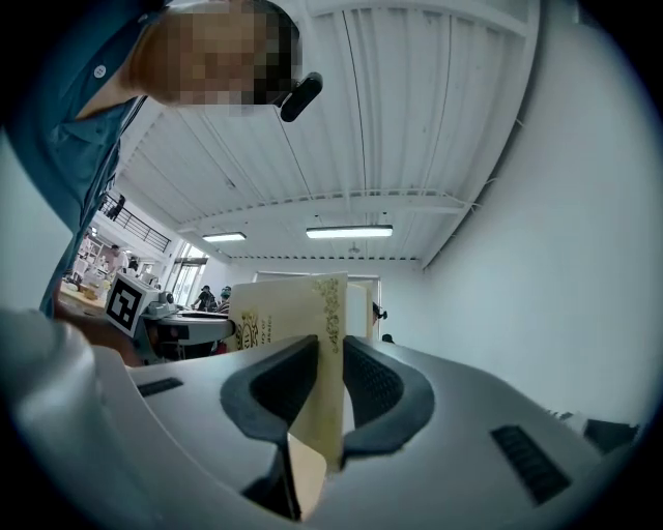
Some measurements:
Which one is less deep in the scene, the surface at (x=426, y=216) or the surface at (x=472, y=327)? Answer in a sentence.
It looks like the surface at (x=472, y=327) is nearer.
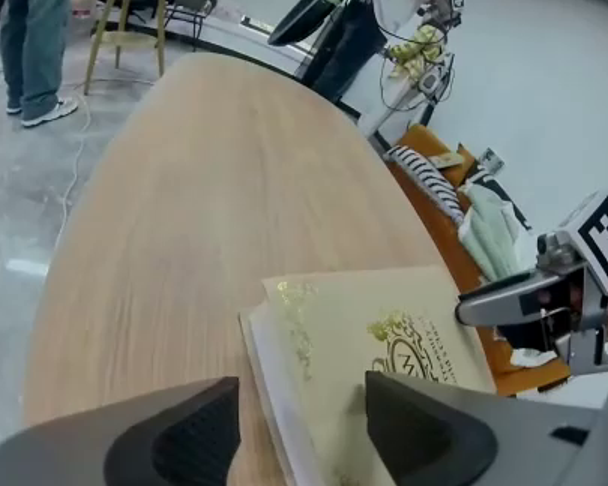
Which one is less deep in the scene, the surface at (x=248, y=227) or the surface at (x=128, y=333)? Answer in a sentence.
It looks like the surface at (x=128, y=333) is nearer.
